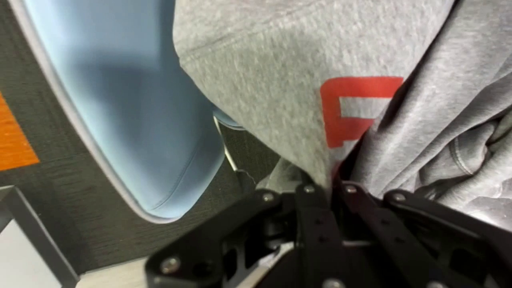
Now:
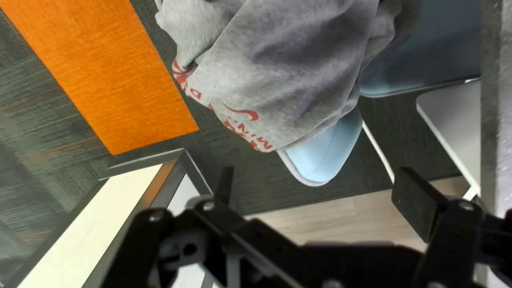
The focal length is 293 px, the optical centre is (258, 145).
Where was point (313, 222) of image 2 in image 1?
hidden
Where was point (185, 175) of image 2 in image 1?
[12, 221]
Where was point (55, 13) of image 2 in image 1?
out of view
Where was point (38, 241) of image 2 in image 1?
out of view
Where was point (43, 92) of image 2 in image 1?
out of view
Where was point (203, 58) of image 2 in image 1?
out of view
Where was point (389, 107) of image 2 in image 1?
[259, 146]
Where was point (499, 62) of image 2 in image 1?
hidden
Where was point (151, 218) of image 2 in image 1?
on the gripper
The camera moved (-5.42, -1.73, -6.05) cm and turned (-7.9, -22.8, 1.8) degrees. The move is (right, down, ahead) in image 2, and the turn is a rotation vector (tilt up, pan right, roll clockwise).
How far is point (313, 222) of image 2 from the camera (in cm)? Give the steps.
Match in image 1: hidden, so can't triangulate
Depth by eye ≈ 170.1 cm
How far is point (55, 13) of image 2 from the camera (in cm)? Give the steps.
Match in image 1: out of view, so can't triangulate
Depth by eye ≈ 124.2 cm
